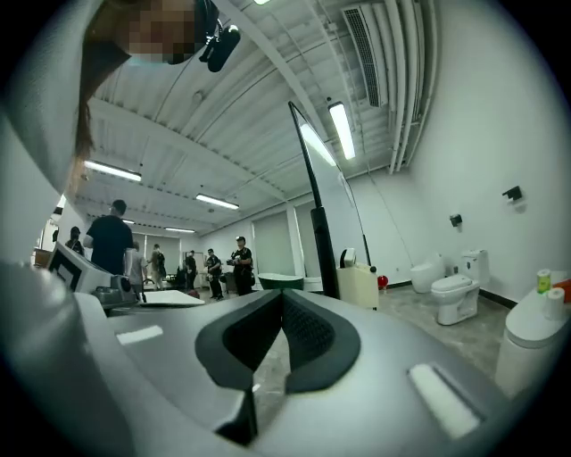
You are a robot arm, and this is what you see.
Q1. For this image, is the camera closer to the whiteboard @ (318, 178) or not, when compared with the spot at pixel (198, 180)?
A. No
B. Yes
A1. B. Yes

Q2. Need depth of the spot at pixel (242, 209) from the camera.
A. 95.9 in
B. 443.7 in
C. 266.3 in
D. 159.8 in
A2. D. 159.8 in

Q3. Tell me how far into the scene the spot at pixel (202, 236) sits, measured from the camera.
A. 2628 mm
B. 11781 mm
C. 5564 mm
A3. C. 5564 mm

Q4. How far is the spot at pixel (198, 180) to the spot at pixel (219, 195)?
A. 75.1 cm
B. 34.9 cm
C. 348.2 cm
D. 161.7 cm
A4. A. 75.1 cm

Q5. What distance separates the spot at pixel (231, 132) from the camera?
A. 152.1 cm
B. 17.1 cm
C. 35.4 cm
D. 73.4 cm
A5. A. 152.1 cm

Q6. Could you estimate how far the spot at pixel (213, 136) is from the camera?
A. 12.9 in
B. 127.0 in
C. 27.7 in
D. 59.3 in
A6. D. 59.3 in

